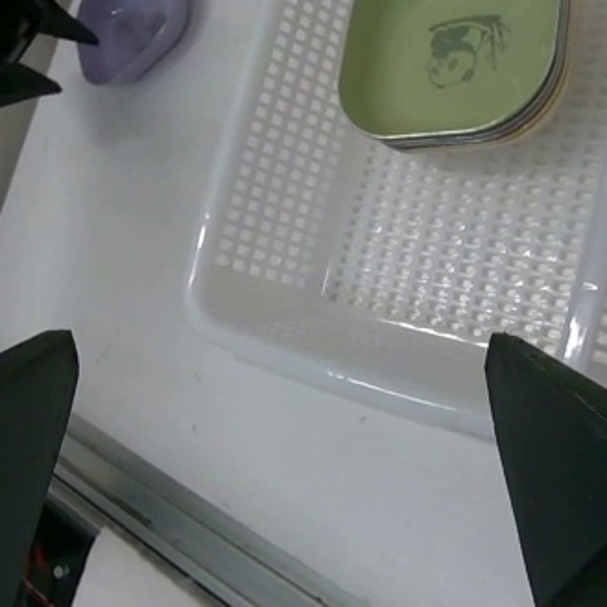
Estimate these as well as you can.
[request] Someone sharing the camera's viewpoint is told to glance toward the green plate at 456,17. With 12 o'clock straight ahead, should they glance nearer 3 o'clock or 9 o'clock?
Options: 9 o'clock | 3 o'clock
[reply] 3 o'clock
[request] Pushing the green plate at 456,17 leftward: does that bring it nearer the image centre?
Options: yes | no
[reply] yes
